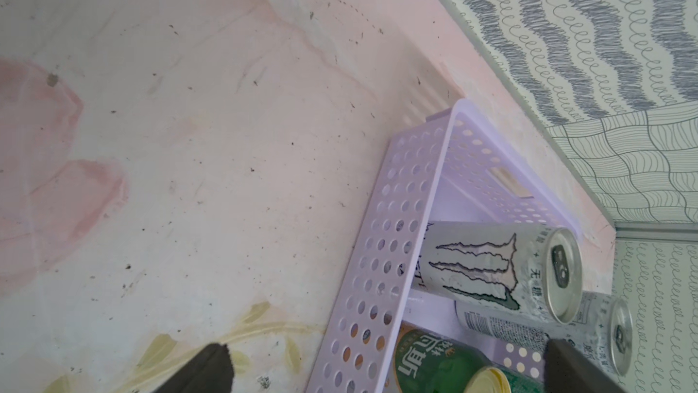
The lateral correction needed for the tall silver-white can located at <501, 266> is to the right.
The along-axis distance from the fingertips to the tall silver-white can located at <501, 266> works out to 9.6 centimeters.
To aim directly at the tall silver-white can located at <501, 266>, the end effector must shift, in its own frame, down.
